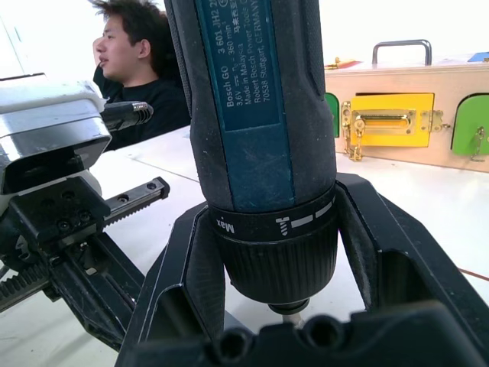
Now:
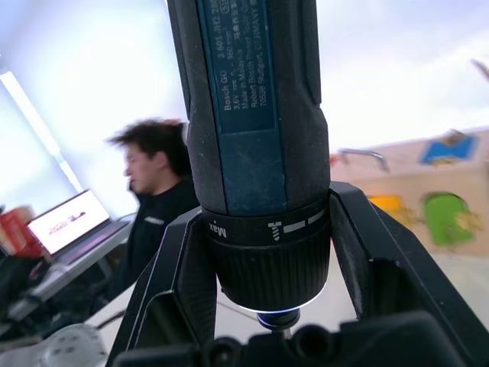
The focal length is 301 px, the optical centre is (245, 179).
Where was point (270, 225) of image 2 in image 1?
moved
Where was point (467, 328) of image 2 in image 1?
on the gripper
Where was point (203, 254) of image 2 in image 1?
on the gripper
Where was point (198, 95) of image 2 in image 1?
on the gripper
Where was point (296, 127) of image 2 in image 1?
on the gripper
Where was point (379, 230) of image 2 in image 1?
on the gripper
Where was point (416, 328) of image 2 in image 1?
on the gripper
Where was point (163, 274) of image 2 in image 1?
on the gripper
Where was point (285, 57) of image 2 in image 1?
on the gripper
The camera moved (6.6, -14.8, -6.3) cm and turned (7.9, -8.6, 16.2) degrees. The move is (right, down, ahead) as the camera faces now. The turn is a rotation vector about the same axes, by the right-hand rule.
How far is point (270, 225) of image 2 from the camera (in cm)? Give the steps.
Match in image 1: it moved, so can't triangulate
Estimated depth ≈ 7.2 cm
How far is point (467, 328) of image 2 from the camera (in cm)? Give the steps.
Match in image 1: it moves with the camera, so can't triangulate
Estimated depth ≈ 4.9 cm
